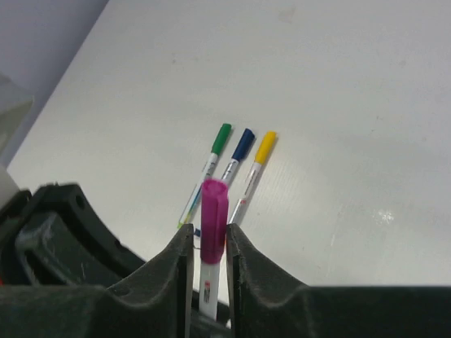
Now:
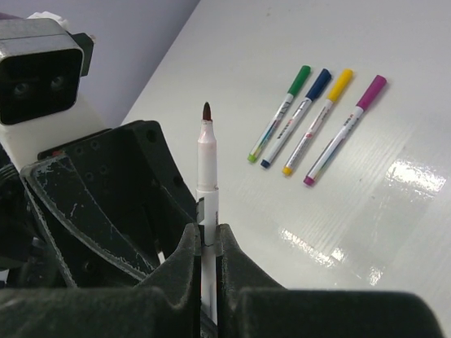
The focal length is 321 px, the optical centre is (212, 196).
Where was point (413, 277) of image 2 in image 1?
out of view
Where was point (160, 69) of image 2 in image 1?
[47, 111]
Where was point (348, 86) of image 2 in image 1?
[273, 148]
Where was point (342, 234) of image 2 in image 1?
hidden
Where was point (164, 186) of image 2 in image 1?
moved
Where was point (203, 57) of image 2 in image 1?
[102, 102]
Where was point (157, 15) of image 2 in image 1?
[36, 48]
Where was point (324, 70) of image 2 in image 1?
[247, 130]
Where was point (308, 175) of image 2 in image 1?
hidden
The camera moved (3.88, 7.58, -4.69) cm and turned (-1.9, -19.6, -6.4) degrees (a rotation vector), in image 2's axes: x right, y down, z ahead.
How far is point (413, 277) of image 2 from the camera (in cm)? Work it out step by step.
Match in image 1: out of view, so can't triangulate
Estimated depth ≈ 26.4 cm
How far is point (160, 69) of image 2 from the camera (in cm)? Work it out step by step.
Match in image 1: (47, 111)
Lens distortion: small
With the camera's turn undone = (47, 111) rotated by (1.9, 19.6, 6.4) degrees = (178, 98)
Parallax in y = 98 - 69 = 29 px
Pixels from centre = 98 - 196 = -98 px
Depth = (focal length · move down - pixels from centre · move ahead) / parallax = (321 · 7.58 - (-98) · (-4.69)) / 29 = (2433.18 - 459.62) / 29 = 1973.56 / 29 = 68.1 cm
